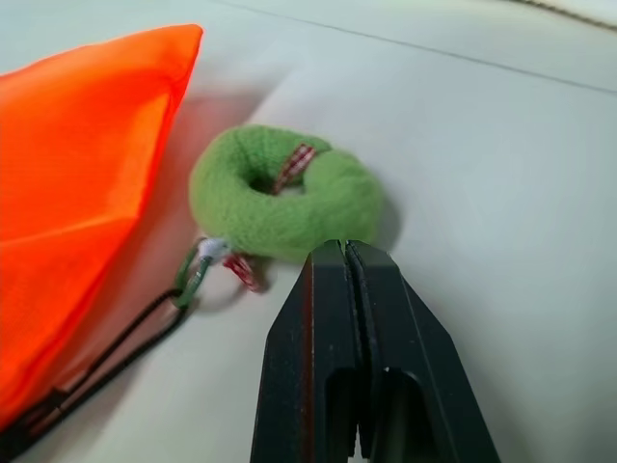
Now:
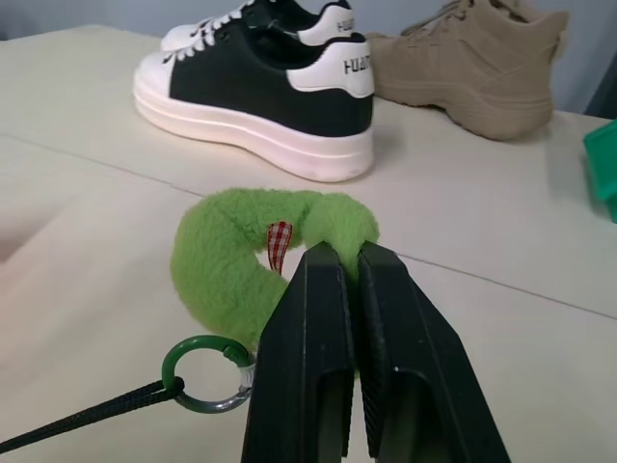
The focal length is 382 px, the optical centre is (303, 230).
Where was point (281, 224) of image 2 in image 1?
moved
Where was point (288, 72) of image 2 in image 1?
out of view
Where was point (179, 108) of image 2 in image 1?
out of view
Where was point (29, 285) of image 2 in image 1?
hidden
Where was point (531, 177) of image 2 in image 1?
out of view
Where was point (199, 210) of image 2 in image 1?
moved
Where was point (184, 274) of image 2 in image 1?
moved
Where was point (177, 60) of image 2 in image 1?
out of view
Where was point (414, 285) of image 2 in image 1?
on the gripper
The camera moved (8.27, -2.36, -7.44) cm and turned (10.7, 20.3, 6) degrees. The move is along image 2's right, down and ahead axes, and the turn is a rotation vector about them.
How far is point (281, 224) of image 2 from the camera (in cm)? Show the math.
Match in image 1: it moved, so can't triangulate
Depth ≈ 10.9 cm
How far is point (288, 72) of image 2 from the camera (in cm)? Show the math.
Match in image 1: out of view, so can't triangulate
Depth ≈ 30.0 cm
